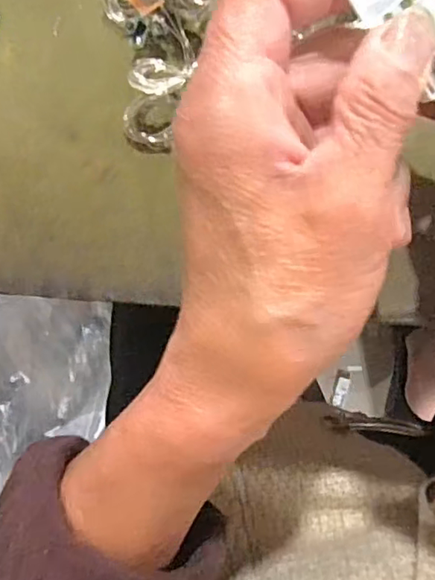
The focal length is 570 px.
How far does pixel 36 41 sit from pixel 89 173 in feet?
0.206

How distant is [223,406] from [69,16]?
0.572ft

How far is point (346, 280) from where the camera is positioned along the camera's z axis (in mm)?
144

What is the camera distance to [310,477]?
0.340m

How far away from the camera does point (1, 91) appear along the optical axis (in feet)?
0.771

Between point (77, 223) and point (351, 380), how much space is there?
742 millimetres

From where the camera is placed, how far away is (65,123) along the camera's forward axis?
0.231m

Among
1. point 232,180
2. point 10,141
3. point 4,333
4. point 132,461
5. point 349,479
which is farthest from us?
point 4,333

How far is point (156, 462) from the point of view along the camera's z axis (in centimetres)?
17.5

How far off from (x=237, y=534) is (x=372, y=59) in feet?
0.946

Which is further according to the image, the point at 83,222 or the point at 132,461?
the point at 83,222

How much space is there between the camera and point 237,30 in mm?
143

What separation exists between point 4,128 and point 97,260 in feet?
0.227

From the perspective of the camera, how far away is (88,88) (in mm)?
229

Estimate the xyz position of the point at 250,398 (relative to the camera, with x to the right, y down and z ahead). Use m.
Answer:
(0.009, 0.029, 0.158)

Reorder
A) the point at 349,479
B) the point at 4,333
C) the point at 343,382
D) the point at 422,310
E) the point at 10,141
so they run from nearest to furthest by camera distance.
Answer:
the point at 422,310, the point at 10,141, the point at 349,479, the point at 4,333, the point at 343,382

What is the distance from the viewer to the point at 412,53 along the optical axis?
0.491 ft

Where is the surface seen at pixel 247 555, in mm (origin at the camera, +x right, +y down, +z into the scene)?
(18, 154, 346)

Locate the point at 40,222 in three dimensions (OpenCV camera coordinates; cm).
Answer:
(-7.2, -2.8, 23.1)

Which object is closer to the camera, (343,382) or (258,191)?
(258,191)

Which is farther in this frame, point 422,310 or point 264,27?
point 422,310

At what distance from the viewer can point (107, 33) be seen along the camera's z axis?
0.227 m
